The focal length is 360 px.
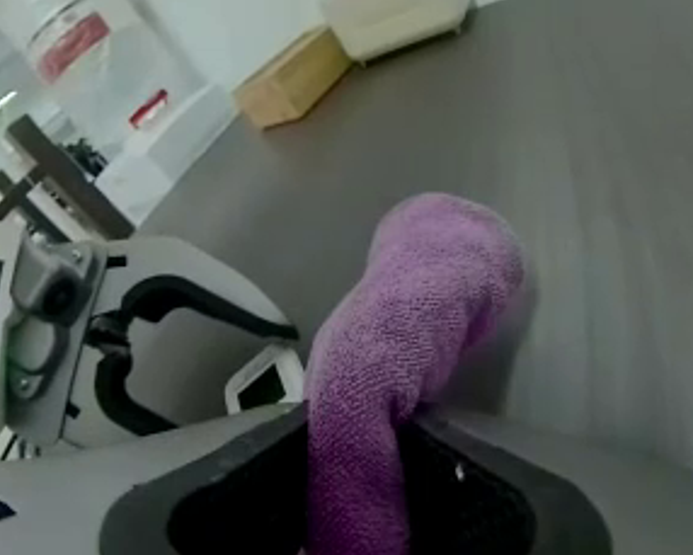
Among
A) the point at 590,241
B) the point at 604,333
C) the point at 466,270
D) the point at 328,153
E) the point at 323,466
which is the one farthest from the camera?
the point at 328,153

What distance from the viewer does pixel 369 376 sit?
3.77 inches

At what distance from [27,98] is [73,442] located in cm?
503.8

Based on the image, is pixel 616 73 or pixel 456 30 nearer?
pixel 616 73

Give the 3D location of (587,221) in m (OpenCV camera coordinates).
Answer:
(0.133, -0.028, 0.178)

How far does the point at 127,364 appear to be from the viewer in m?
0.172

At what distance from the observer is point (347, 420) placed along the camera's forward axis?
0.092 m

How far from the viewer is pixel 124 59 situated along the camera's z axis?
617mm

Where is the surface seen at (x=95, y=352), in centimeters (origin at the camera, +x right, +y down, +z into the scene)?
(-12.0, 3.9, 15.8)

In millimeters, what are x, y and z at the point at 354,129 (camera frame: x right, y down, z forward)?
(10, -172, 403)

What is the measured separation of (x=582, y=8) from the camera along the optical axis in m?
0.327

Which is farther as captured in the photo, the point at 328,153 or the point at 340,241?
the point at 328,153

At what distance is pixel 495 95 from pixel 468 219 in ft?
0.826

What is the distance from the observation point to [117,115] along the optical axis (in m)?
0.665

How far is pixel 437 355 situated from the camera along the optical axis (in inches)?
4.08

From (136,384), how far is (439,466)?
1.011 ft

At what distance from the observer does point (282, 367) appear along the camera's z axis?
202mm

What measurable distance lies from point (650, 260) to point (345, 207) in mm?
226

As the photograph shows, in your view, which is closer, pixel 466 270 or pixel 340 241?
pixel 466 270

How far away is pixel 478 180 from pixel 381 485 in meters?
0.213

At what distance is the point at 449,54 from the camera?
0.414 meters

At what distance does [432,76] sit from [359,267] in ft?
0.957

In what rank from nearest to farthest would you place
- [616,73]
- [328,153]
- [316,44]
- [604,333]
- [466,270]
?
[466,270], [604,333], [616,73], [328,153], [316,44]
